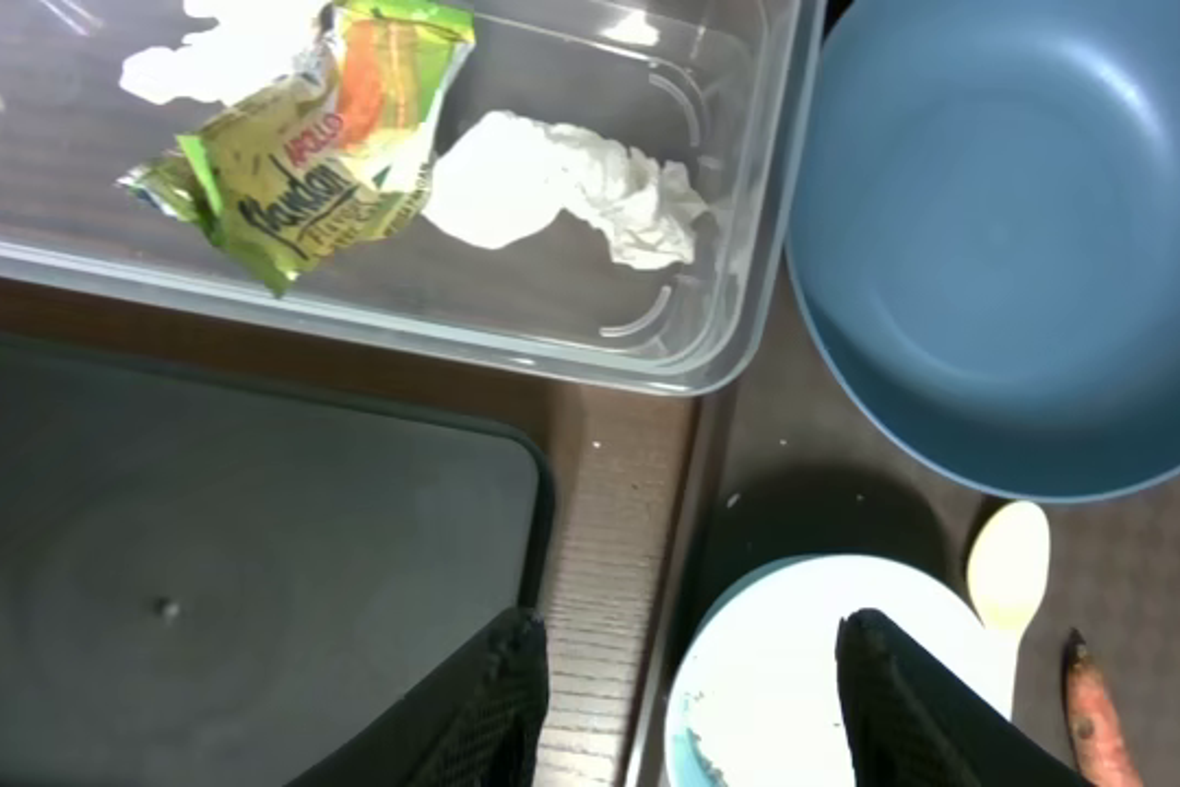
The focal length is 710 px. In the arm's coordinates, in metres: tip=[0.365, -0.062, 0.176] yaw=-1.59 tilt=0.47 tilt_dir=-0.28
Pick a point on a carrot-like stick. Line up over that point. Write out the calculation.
Carrot-like stick: at (1093, 724)
Where the gripper would land: (623, 481)
Offset right in the picture ≈ 0.192 m
Offset up in the picture ≈ -0.098 m
Picture right, in the arm's axes = (cos(yaw), sin(yaw)) = (cos(-1.59), sin(-1.59)) = (-0.019, -1.000)
Picture up, in the arm's axes = (-sin(yaw), cos(yaw)) = (1.000, -0.019)
Move = offset right · picture right + offset up · picture up = 0.192 · (-0.019, -1.000) + (-0.098) · (1.000, -0.019) = (-0.102, -0.190) m
Goal = tip + move = (0.365, -0.062) + (-0.102, -0.190) = (0.263, -0.252) m
Length of the move = √((-0.102)² + (-0.190)²) = 0.216 m
Already lined up (within 0.02 m)? 0.216 ≥ 0.02, so no
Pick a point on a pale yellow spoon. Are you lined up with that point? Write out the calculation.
Pale yellow spoon: at (1006, 569)
Where the gripper would land: (623, 481)
Offset right in the picture ≈ 0.156 m
Offset up in the picture ≈ -0.035 m
Picture right, in the arm's axes = (cos(yaw), sin(yaw)) = (cos(-1.59), sin(-1.59)) = (-0.019, -1.000)
Picture up, in the arm's axes = (-sin(yaw), cos(yaw)) = (1.000, -0.019)
Move = offset right · picture right + offset up · picture up = 0.156 · (-0.019, -1.000) + (-0.035) · (1.000, -0.019) = (-0.038, -0.155) m
Goal = tip + move = (0.365, -0.062) + (-0.038, -0.155) = (0.327, -0.217) m
Length of the move = √((-0.038)² + (-0.155)²) = 0.160 m
Lined up (within 0.02 m)? 0.160 ≥ 0.02, so no
